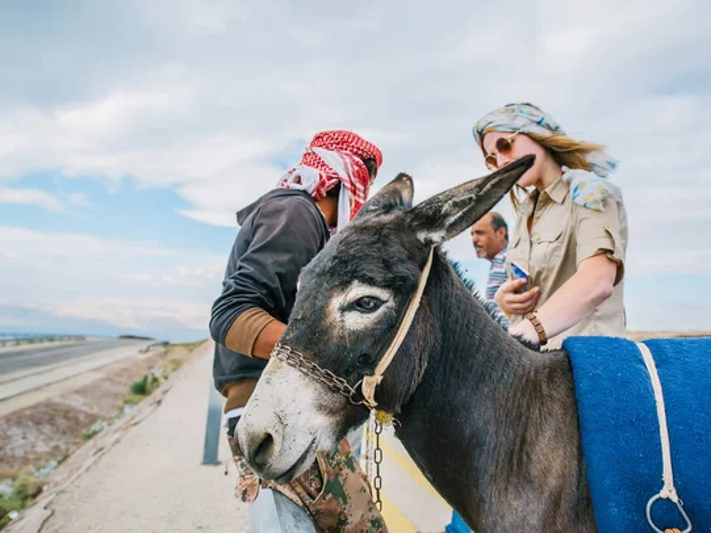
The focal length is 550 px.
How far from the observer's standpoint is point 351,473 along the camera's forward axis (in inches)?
111

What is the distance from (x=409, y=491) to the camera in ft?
21.6

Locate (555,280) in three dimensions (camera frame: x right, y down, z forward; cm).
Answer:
(122, 8, 339)

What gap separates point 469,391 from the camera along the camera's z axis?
2366 mm

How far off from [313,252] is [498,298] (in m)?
1.36

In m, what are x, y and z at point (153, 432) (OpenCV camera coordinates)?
(-4.09, 3.36, 11.12)

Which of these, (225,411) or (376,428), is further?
(225,411)

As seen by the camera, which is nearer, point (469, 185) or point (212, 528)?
point (469, 185)

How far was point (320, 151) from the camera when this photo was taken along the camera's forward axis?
3364 millimetres

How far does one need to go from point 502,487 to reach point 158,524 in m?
5.22

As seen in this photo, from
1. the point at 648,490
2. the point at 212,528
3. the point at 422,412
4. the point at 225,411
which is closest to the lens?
the point at 648,490

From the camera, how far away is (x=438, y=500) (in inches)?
244

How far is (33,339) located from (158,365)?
38.8 meters

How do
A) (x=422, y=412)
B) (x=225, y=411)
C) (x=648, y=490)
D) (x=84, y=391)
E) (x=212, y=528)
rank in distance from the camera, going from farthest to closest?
(x=84, y=391), (x=212, y=528), (x=225, y=411), (x=422, y=412), (x=648, y=490)

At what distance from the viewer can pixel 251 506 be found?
2.80m

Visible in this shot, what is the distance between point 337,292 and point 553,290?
182 centimetres

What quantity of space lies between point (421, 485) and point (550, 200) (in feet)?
14.2

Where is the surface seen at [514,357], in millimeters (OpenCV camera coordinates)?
(706, 406, 2455)

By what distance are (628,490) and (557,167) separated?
218cm

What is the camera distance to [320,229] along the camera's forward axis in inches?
118

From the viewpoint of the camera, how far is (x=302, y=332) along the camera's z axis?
2.16m

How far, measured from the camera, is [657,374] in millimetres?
2228

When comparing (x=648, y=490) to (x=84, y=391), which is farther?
(x=84, y=391)
